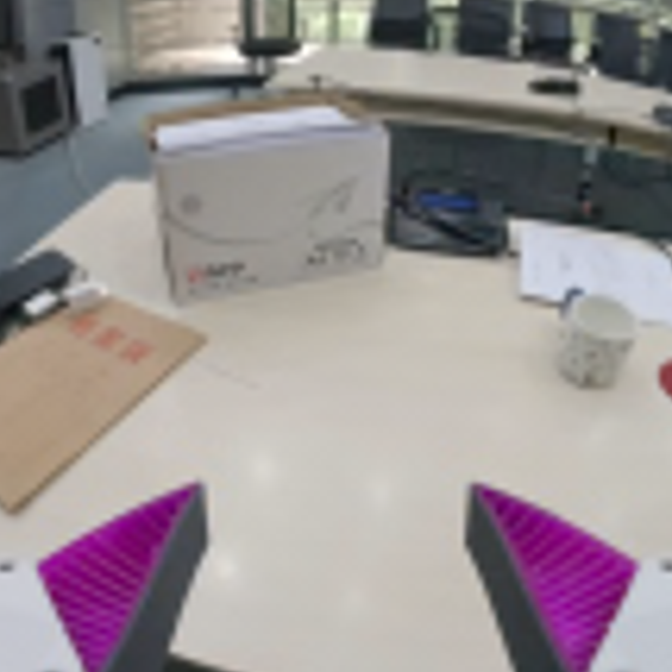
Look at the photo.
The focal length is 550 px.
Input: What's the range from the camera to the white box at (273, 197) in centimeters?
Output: Approximately 70.7 cm
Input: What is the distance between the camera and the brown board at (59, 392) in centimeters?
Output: Approximately 60.9 cm
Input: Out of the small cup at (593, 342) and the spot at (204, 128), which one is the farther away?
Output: The spot at (204, 128)
